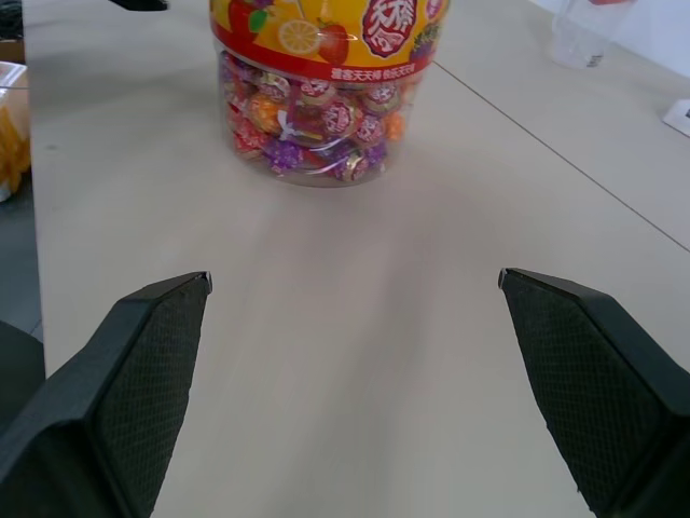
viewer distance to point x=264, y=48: 21.2 centimeters
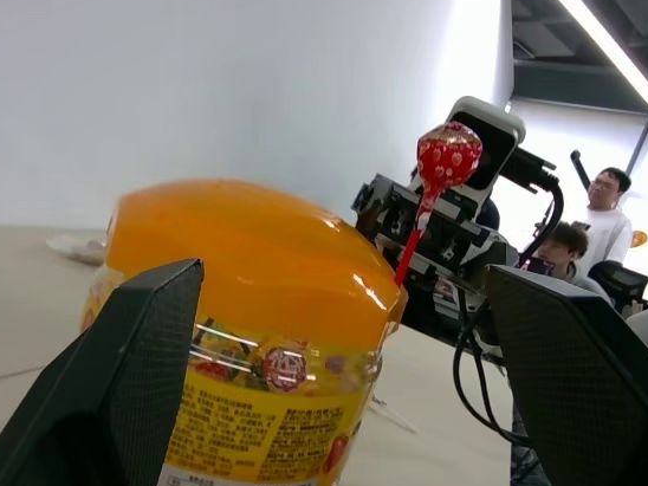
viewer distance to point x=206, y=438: 15.6 centimeters
